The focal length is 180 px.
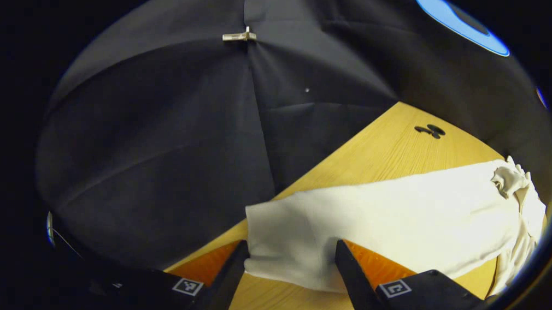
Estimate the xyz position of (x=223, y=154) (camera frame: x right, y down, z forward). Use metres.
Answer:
(-0.152, -0.003, 0.490)

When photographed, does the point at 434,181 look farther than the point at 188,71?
No

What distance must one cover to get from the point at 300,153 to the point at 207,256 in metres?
0.493

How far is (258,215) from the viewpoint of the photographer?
0.564ft

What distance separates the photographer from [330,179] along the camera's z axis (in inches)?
8.86

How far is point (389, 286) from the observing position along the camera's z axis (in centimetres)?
5.1

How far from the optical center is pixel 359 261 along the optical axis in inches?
3.67

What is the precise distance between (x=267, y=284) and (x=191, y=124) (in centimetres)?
42.7

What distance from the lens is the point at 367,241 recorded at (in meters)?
0.134

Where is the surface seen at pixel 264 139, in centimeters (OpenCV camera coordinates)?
(-3.7, -5.4, 54.6)

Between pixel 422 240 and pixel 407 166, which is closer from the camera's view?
pixel 422 240

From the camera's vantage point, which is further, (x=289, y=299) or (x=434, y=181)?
(x=434, y=181)

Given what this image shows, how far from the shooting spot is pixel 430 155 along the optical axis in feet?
0.747

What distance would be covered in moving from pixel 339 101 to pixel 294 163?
0.899 feet

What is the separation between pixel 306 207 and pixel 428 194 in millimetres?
174

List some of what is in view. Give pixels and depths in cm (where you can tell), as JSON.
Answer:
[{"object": "garment", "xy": [520, 202]}, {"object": "cream sleeve", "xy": [295, 234], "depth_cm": 15.1}, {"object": "wooden table", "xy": [382, 153], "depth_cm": 25.4}]

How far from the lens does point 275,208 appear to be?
17.7 cm

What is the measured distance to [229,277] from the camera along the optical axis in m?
0.090
